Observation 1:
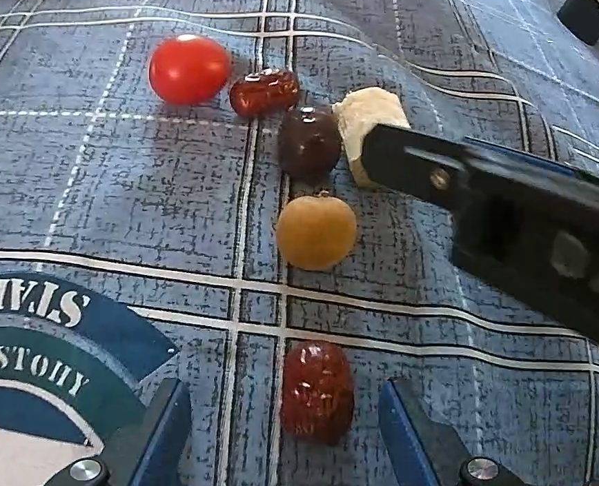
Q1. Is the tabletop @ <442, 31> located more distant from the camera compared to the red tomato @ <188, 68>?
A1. Yes.

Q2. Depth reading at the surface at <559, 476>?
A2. 13.0 cm.

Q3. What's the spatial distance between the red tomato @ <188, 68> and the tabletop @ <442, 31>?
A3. 16.7 cm.

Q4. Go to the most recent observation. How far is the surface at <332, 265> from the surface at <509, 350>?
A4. 8.1 cm.

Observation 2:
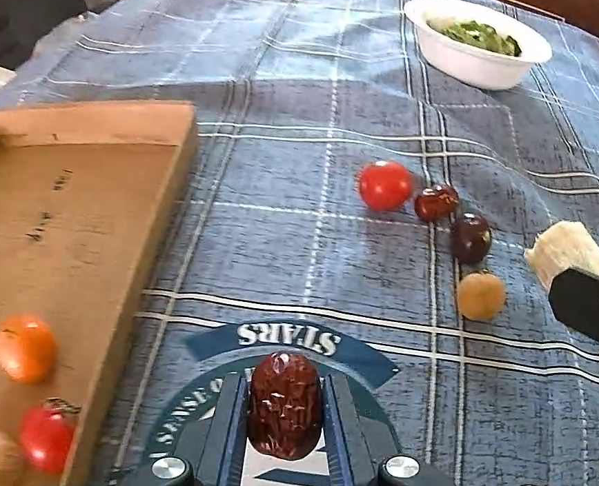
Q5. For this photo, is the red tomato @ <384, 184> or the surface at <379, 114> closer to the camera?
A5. The red tomato @ <384, 184>.

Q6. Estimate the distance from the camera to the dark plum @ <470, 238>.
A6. 22.9 cm.

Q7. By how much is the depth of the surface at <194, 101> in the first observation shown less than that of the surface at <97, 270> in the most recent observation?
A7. 6.0 cm.

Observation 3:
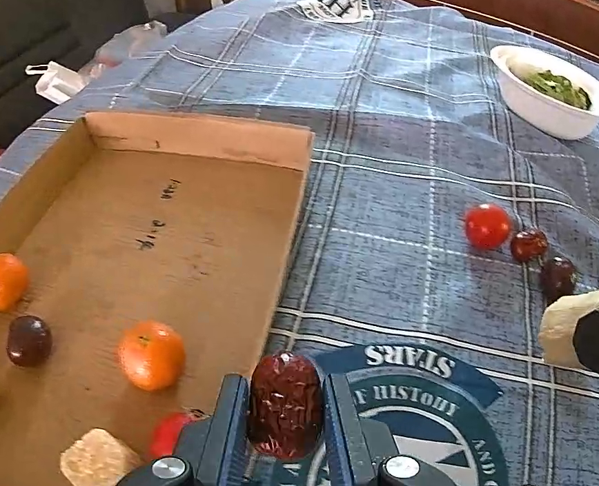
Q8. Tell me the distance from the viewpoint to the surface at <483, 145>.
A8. 33.6 cm.

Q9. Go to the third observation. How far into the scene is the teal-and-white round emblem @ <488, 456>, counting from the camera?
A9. 18.2 cm.

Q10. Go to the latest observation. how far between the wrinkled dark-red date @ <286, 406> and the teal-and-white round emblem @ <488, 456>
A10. 14.0 cm.

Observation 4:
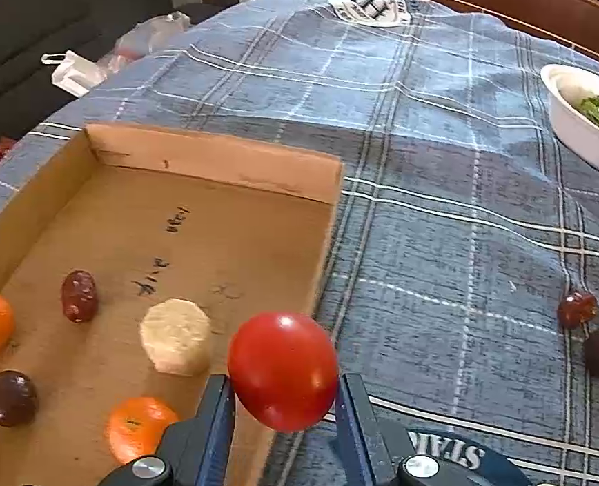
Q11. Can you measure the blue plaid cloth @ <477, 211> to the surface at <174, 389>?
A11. 22.7 cm.

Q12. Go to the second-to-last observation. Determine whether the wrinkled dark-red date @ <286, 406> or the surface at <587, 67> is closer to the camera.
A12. The wrinkled dark-red date @ <286, 406>.

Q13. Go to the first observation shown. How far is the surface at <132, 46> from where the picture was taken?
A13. 18.6 cm.

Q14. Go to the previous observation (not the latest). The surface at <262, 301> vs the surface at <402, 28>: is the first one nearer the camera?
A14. Yes.

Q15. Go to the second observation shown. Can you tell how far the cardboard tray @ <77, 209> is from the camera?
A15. 26.0 cm.

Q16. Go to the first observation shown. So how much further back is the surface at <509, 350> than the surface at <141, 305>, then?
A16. 2.2 cm.

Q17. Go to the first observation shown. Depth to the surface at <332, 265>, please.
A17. 14.5 cm.

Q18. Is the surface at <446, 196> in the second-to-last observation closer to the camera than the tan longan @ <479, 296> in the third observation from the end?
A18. No.

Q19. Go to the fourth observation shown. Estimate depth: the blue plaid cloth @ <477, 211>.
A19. 28.1 cm.

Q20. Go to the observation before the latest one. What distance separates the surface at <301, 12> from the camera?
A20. 54.5 cm.

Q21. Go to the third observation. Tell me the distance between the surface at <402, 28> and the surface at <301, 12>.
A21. 14.6 cm.

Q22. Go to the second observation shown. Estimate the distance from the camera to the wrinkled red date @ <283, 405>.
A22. 10.8 cm.

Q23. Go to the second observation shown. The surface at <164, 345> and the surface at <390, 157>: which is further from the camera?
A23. The surface at <390, 157>.

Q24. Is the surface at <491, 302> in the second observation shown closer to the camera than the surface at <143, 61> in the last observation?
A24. Yes.

